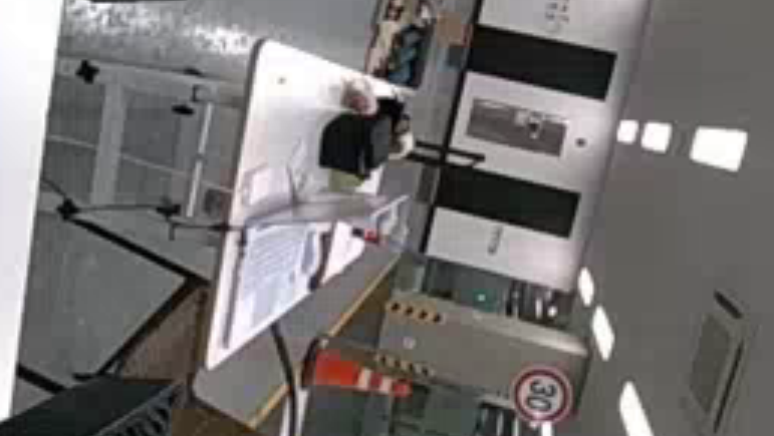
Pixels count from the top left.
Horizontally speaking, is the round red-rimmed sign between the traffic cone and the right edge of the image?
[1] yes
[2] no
[1] yes
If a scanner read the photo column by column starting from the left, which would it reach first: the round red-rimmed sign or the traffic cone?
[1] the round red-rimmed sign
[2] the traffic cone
[2] the traffic cone
